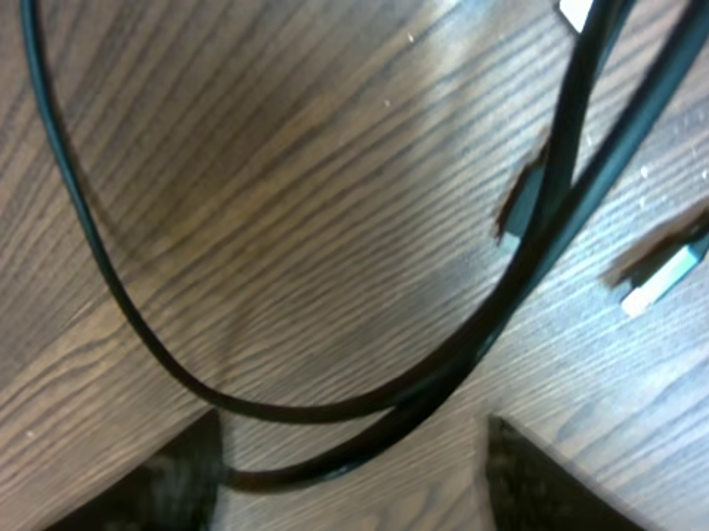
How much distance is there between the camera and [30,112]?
0.503ft

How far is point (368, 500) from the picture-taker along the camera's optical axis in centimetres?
23.3

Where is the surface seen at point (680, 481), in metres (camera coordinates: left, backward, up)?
(-0.152, -0.219, -0.101)

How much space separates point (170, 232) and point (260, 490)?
0.137m

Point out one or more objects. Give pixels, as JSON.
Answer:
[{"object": "cable", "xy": [336, 410]}]

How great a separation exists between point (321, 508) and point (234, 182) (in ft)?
0.551

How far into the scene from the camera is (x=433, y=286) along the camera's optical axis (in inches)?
6.95

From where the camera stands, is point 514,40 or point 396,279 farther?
point 396,279

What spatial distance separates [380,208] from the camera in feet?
0.537

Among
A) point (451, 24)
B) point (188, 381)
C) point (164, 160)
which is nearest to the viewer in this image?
point (451, 24)

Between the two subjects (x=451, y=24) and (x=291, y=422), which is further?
(x=291, y=422)

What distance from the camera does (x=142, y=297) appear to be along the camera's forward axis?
0.183 m

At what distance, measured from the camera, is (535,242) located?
165 millimetres

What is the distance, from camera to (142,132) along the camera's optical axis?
154 millimetres

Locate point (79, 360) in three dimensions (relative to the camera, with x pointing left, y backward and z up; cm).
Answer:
(11.4, -19.9, -3.9)

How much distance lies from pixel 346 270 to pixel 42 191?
109 mm

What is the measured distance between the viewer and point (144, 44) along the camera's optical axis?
0.143 m

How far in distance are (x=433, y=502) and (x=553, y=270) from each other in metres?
0.133
